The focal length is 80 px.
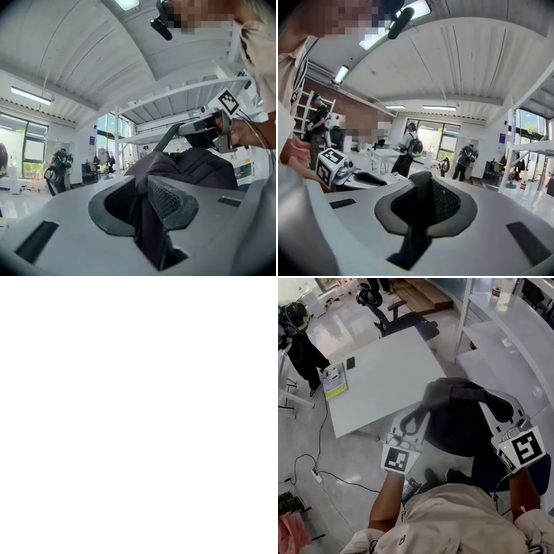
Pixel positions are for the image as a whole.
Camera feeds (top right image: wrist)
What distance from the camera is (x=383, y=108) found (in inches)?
188.72

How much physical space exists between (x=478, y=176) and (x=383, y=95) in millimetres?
5537

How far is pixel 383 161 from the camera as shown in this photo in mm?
1905

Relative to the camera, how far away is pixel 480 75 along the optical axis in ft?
3.649

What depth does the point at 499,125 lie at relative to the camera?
2.588 meters

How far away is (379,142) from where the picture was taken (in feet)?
14.731

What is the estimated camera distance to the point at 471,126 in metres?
3.332

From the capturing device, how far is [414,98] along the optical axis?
2774mm

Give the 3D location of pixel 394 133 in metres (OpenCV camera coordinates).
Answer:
(-1.404, -0.299, 5.334)

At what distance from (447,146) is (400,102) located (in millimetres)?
3387

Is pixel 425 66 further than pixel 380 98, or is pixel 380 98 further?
pixel 380 98

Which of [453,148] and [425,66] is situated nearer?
[425,66]

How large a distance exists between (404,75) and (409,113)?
129.53 inches

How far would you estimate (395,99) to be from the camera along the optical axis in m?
3.283

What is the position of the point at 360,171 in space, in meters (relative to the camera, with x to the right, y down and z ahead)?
(-0.170, 0.101, 0.219)

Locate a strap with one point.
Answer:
(410, 243)

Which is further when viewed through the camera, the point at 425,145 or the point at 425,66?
the point at 425,145

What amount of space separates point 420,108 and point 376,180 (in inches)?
169.56
